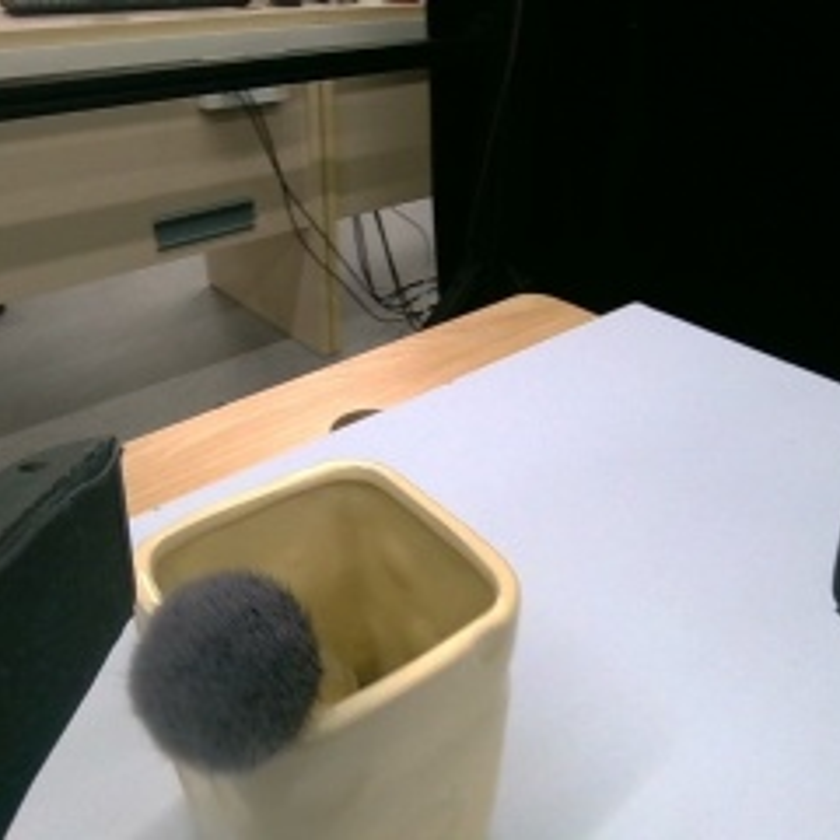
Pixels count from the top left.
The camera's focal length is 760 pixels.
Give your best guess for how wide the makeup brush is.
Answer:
about 3.1 centimeters
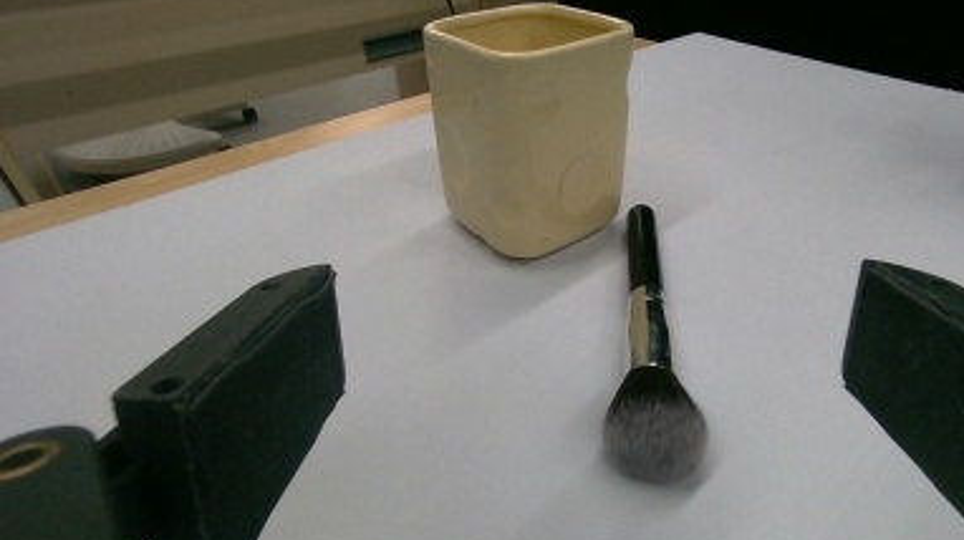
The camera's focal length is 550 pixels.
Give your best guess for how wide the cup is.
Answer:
about 9.6 centimeters
